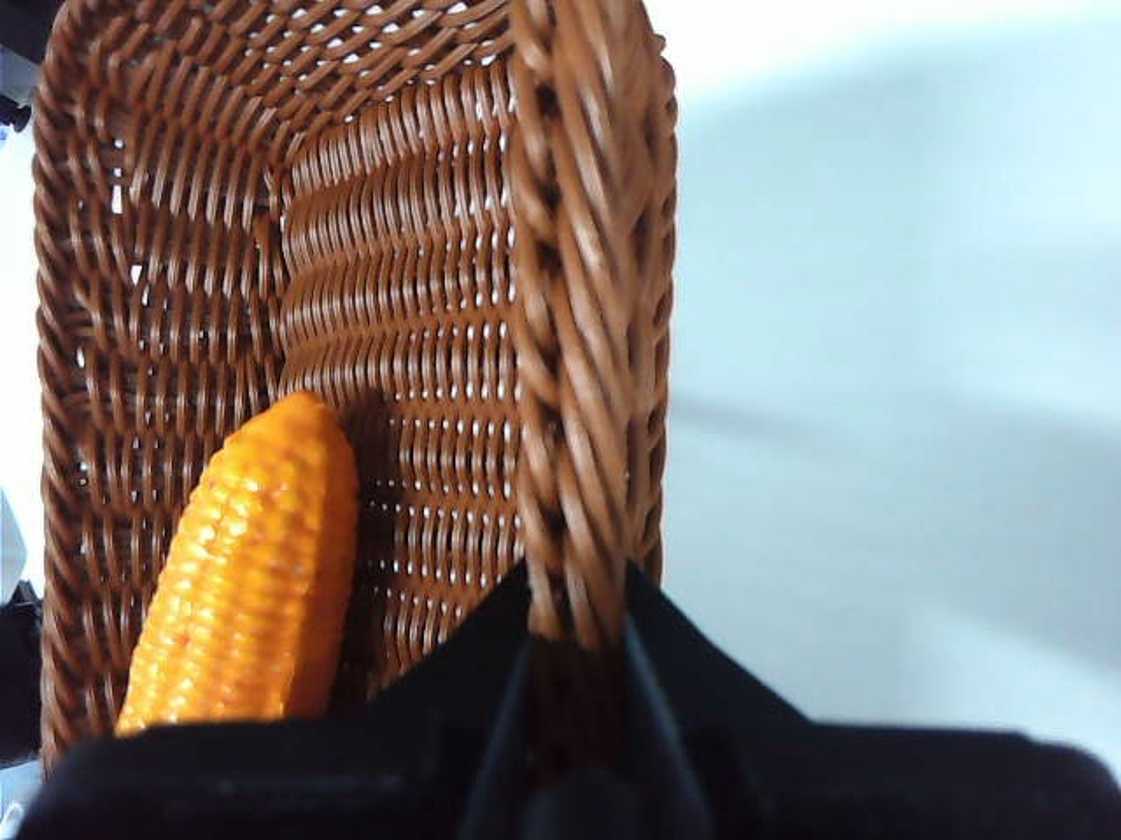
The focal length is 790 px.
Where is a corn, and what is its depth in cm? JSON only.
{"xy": [247, 569], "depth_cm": 18.0}
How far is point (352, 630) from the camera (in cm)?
21.1
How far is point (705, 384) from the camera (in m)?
0.324
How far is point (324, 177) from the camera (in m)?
0.233
